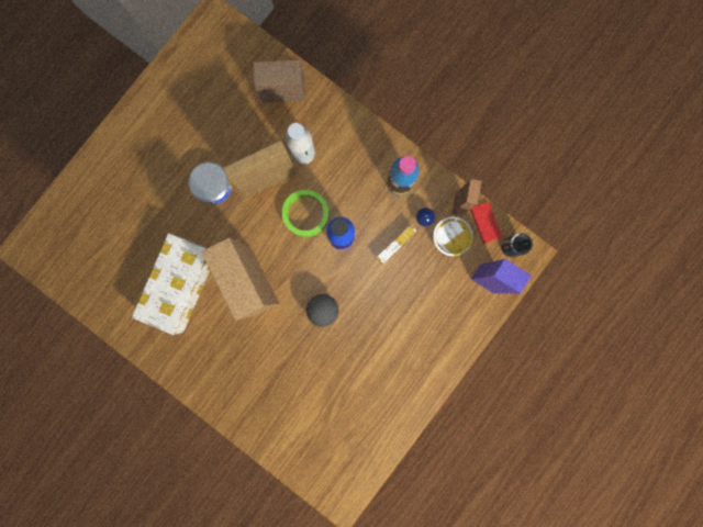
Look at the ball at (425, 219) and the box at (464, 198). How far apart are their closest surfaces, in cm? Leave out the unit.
3.9
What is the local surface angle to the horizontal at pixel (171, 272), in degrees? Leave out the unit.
0
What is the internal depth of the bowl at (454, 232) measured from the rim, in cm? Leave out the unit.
2.3
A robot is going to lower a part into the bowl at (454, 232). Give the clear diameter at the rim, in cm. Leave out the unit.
7.4
